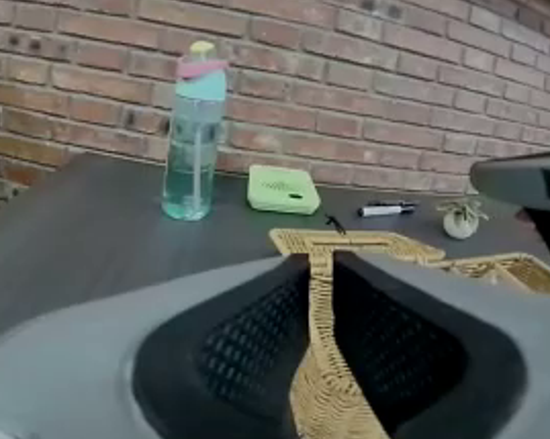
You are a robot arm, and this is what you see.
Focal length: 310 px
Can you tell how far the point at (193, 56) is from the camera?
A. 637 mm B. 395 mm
B.
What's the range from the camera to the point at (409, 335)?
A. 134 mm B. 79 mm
B.
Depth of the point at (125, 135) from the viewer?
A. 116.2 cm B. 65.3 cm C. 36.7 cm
B.
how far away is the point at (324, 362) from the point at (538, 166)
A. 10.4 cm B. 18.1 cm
B.
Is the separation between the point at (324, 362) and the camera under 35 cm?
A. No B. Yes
B.
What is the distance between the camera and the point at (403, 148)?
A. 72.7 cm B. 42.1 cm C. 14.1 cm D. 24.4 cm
A.
